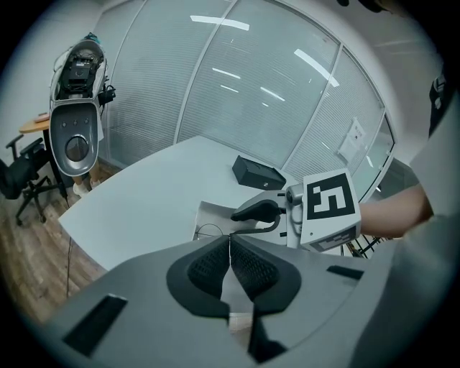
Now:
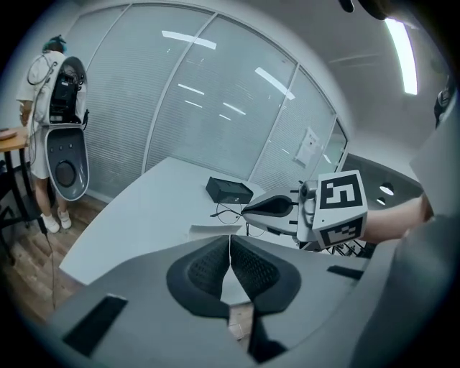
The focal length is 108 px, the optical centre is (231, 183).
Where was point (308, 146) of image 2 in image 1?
[353, 140]
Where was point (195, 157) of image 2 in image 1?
[225, 139]
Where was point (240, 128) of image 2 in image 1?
[276, 111]
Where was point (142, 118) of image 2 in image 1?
[174, 99]
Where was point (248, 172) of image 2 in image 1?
[282, 160]
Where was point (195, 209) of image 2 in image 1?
[213, 189]
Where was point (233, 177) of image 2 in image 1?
[265, 162]
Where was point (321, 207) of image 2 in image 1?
moved
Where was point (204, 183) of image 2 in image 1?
[230, 163]
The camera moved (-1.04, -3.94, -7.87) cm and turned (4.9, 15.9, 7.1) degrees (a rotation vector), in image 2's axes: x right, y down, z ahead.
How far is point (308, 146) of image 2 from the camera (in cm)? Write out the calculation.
In image 1: (353, 140)
Lens distortion: too large to triangulate
Depth ≈ 138.5 cm
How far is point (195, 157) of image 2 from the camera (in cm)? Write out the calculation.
In image 1: (225, 139)
Lens distortion: small
Without the rotation = (225, 139) rotated by (-4.9, -15.9, -7.1) degrees = (189, 150)
Parallax in y = 150 - 157 = -7 px, too small to triangulate
Depth ≈ 102.5 cm
